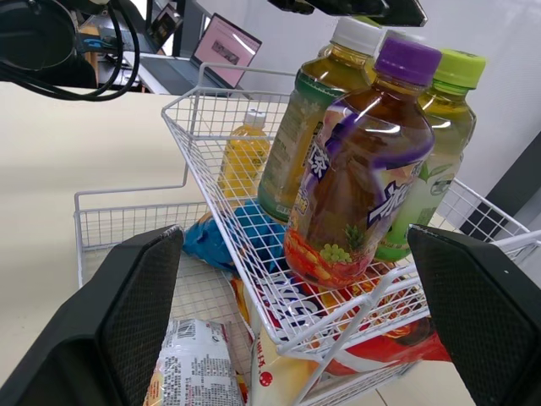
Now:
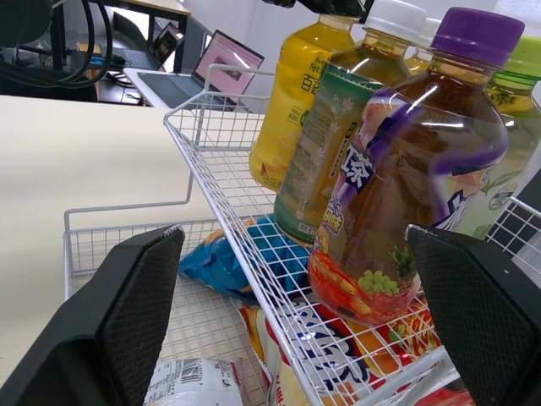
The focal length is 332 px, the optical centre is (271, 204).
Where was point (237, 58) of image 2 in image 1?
[235, 41]
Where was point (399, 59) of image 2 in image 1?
[360, 68]
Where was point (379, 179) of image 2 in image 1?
[334, 171]
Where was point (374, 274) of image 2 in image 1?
[331, 247]
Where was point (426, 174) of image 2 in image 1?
[368, 168]
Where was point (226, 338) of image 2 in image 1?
[218, 305]
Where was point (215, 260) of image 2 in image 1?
[207, 236]
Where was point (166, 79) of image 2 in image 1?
[165, 63]
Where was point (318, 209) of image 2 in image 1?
[292, 193]
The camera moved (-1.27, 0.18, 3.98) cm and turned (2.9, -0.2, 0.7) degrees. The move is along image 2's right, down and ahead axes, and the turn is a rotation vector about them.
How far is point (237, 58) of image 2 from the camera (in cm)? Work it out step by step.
Match in image 1: (235, 41)
Lens distortion: small
Corrected for the turn = (235, 41) rotated by (-2.9, 0.2, -0.7) degrees = (235, 62)
Disparity in y = 62 - 58 = 4 px, too small to triangulate
Estimated depth ≈ 118.1 cm
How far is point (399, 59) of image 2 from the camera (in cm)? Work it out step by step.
Match in image 1: (360, 68)
Lens distortion: small
Corrected for the turn = (360, 68) rotated by (-2.9, 0.2, -0.7) degrees = (358, 86)
Disparity in x = 358 - 399 = -41 px
Pixels from centre = 358 - 271 = 87 px
Depth = (focal length × move right - pixels from centre × move ahead) / disparity = (332 × (-1.27) - 87 × 3.98) / (-41) = (-421.64 - 346.26) / (-41) = -767.9 / (-41) = 18.7 cm
